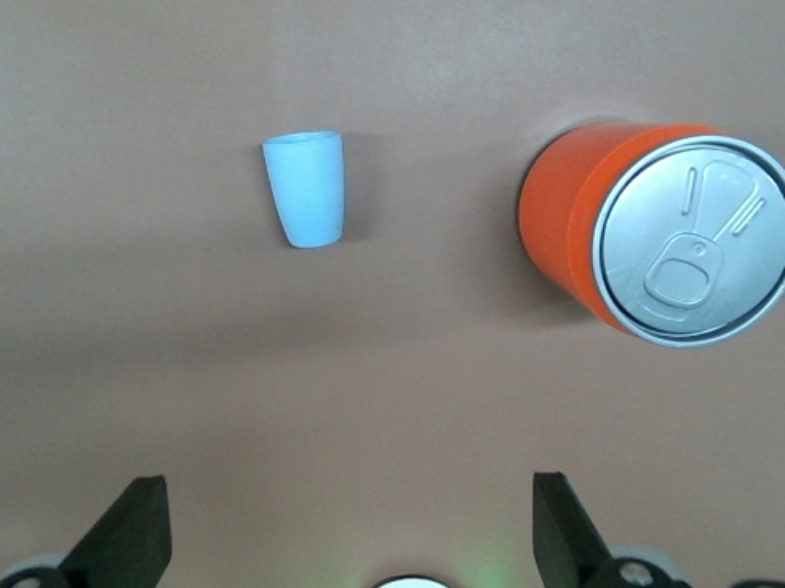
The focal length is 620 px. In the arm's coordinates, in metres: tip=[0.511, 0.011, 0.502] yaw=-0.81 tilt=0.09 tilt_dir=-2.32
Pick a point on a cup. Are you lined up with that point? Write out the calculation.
Cup: at (304, 163)
Going straight down, the gripper lands at: (374, 217)
Gap right in the image ≈ -0.064 m
Gap up in the image ≈ 0.062 m
Image right, in the arm's axes = (cos(yaw), sin(yaw)) = (cos(-0.81), sin(-0.81)) = (0.689, -0.724)
Image up, in the arm's axes = (-sin(yaw), cos(yaw)) = (0.724, 0.689)
Move = gap right × image right + gap up × image up = -0.064 × (0.689, -0.724) + 0.062 × (0.724, 0.689) = (0.001, 0.089) m
Goal = tip + move = (0.511, 0.011) + (0.001, 0.089) = (0.512, 0.100) m
Length of the move = √(0.001² + 0.089²) = 0.089 m
Lined up (within 0.02 m)? 0.089 ≥ 0.02, so no
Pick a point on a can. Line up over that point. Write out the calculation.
Can: at (667, 227)
Going straight down, the gripper lands at: (374, 217)
Gap right in the image ≈ 0.222 m
Gap up in the image ≈ 0.017 m
Image right, in the arm's axes = (cos(yaw), sin(yaw)) = (cos(-0.81), sin(-0.81)) = (0.689, -0.724)
Image up, in the arm's axes = (-sin(yaw), cos(yaw)) = (0.724, 0.689)
Move = gap right × image right + gap up × image up = 0.222 × (0.689, -0.724) + 0.017 × (0.724, 0.689) = (0.165, -0.149) m
Goal = tip + move = (0.511, 0.011) + (0.165, -0.149) = (0.676, -0.138) m
Length of the move = √(0.165² + (-0.149)²) = 0.222 m
Lined up before moving (within 0.02 m)? 0.222 ≥ 0.02, so no
